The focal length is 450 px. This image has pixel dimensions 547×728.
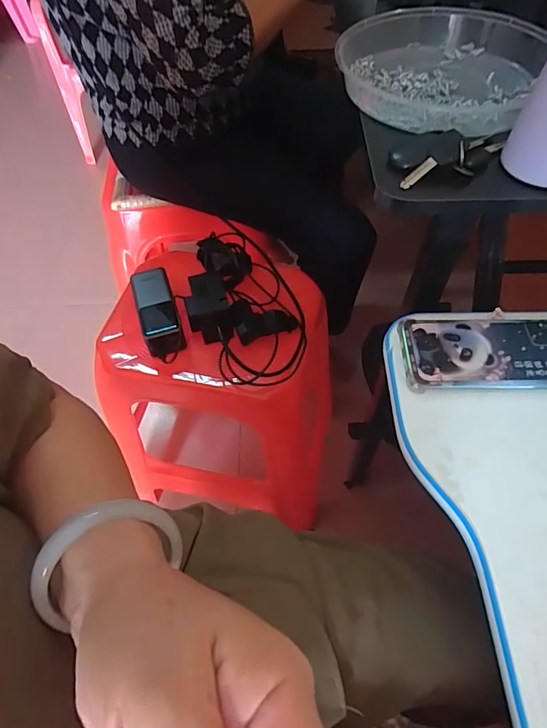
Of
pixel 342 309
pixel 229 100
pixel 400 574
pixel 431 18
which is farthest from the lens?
pixel 342 309

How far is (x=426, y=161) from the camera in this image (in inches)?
16.00

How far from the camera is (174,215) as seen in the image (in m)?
0.86

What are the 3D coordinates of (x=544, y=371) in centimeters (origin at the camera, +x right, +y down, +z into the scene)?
(23.9, 0.7, 40.2)

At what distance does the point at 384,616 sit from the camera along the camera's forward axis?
0.41 metres

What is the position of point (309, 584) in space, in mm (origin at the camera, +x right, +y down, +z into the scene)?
(31, 190, 394)

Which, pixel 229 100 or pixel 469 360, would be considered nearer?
pixel 469 360

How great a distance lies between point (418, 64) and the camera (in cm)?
55.5

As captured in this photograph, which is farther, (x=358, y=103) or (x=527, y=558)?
(x=358, y=103)

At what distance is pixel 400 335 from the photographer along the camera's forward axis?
1.417 feet

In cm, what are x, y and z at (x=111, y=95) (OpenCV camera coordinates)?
(-24.8, -40.9, 68.1)

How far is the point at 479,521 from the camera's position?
34.2 cm

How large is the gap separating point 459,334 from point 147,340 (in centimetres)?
40.0

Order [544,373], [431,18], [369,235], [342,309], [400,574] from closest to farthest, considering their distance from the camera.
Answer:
[544,373] < [400,574] < [431,18] < [369,235] < [342,309]

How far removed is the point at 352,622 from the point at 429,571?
11.6 cm

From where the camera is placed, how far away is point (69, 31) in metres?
0.64

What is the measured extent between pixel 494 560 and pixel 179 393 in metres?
0.45

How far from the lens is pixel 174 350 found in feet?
2.09

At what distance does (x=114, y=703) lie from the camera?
13.3 centimetres

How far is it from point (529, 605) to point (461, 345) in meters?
0.21

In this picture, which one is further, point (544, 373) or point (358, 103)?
point (358, 103)

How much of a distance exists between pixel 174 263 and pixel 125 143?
206 millimetres

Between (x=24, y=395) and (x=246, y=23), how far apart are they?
548mm
